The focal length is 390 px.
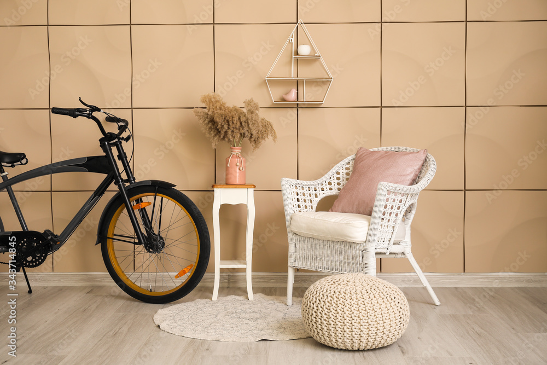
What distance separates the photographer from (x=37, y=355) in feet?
5.71

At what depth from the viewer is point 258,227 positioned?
2939 mm

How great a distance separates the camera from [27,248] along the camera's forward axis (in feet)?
7.88

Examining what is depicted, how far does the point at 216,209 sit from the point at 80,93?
142cm

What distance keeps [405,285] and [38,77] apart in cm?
312

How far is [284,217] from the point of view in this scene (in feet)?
9.64

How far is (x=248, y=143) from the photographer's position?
2.91m

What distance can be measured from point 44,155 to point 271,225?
1.78 metres

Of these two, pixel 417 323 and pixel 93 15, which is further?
pixel 93 15

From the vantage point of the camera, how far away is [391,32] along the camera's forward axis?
2.85 metres

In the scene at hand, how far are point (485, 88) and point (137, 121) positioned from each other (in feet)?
8.41

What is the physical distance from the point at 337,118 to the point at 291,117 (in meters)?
0.34

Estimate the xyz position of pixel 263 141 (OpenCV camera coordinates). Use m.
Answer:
(-0.07, -0.30, 2.91)

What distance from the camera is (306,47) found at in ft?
9.12

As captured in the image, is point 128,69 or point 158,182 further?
point 128,69

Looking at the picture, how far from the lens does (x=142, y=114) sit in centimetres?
292

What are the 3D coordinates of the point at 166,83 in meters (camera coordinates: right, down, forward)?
(-0.80, -0.74, 2.92)

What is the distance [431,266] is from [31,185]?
9.98 ft

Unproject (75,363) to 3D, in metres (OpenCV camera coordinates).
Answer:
(-0.85, 0.77, 1.68)

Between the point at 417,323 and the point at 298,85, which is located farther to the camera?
the point at 298,85

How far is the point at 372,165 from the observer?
98.9 inches
